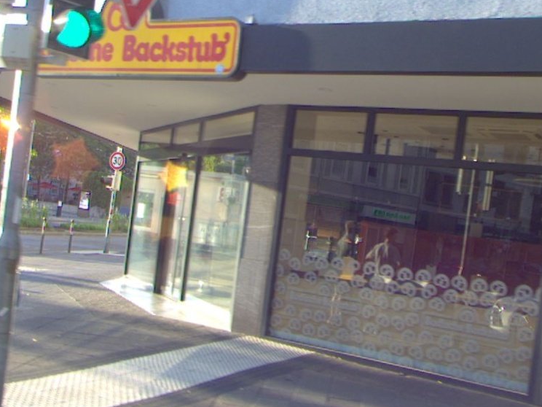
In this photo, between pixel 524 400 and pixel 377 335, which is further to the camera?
pixel 377 335

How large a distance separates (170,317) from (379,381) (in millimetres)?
3156

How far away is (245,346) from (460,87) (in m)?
3.52

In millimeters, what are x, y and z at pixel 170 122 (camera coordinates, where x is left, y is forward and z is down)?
(1602, 11606, -1244)

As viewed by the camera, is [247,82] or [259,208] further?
[259,208]

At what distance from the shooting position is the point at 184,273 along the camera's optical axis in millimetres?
12671

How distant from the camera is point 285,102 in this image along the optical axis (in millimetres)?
8366

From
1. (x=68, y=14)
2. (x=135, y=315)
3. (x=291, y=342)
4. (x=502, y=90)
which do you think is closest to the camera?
(x=68, y=14)

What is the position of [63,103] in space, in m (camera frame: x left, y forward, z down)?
(3.16, 11.12, -1.46)

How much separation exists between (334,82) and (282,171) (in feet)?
5.97

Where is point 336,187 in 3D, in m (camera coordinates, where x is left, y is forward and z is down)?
(-1.72, 18.81, -0.39)

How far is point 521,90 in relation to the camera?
607 cm

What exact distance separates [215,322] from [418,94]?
393cm

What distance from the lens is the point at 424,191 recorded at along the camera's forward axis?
12.7 metres

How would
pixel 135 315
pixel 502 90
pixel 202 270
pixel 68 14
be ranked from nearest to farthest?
pixel 68 14
pixel 502 90
pixel 135 315
pixel 202 270

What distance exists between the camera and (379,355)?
305 inches

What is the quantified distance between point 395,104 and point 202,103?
107 inches

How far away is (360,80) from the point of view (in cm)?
665

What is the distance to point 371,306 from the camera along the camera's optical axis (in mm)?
7814

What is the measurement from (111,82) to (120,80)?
1.43 feet

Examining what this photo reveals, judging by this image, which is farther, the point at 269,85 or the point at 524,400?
the point at 269,85

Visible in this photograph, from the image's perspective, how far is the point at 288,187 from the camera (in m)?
8.42

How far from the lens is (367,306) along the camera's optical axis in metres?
7.86
